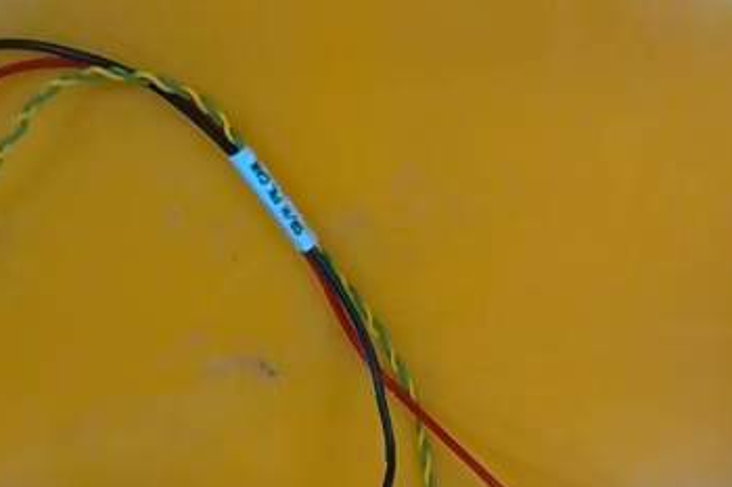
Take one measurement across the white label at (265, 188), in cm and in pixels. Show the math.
Physical size ≈ 2.4 cm
Endpoints: (239, 153), (312, 250)
Size in the image = √((312 - 239)² + (250 - 153)²) = 121 px
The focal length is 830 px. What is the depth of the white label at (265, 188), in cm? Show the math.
Distance from the camera = focal length · physical size / size in the image = 830 · 2.4 / 121 = 16.5 cm
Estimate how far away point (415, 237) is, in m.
0.173
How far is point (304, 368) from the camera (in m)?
0.179
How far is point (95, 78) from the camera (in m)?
0.164
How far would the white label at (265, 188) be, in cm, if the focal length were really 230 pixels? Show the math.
Distance from the camera = focal length · physical size / size in the image = 230 · 2.4 / 121 = 4.6 cm
